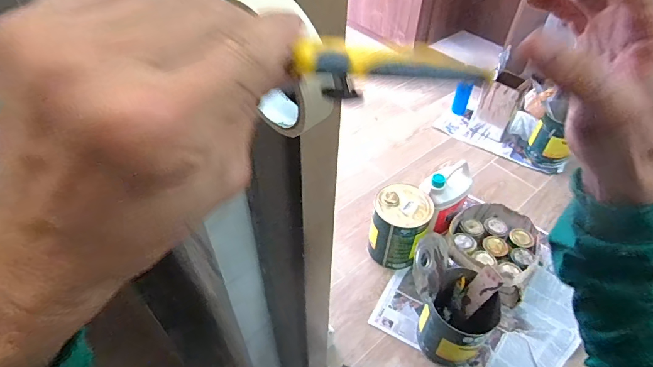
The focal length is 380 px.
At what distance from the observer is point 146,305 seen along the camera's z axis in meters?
0.932

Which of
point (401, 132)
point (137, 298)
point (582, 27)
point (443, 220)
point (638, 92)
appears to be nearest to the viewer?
point (638, 92)

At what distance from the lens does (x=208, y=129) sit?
119 mm

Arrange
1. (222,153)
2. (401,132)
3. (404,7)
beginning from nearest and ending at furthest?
(222,153) → (401,132) → (404,7)

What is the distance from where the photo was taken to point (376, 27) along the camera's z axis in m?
2.136

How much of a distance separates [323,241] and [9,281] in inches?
16.25

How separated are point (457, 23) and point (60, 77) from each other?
212.9cm

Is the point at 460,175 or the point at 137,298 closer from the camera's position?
the point at 137,298

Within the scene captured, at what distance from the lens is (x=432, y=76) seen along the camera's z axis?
0.657 ft

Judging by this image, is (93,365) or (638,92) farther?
(93,365)

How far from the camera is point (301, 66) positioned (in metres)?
0.158

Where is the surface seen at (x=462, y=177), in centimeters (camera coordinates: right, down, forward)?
(41.4, -1.7, 112.7)

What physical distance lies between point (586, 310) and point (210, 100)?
0.362 m

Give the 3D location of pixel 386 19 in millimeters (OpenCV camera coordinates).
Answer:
(328, -868, 2056)

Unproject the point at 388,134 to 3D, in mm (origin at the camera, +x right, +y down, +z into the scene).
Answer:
(259, -199, 1551)

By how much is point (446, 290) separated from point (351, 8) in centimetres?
172.2

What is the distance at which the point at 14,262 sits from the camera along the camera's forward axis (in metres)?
0.129

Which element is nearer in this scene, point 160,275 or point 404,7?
point 160,275

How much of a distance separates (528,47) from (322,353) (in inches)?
30.65

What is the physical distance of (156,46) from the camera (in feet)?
0.386

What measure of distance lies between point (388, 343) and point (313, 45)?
37.53 inches

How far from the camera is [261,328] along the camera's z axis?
60.2cm

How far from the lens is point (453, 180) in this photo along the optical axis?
1.140 m
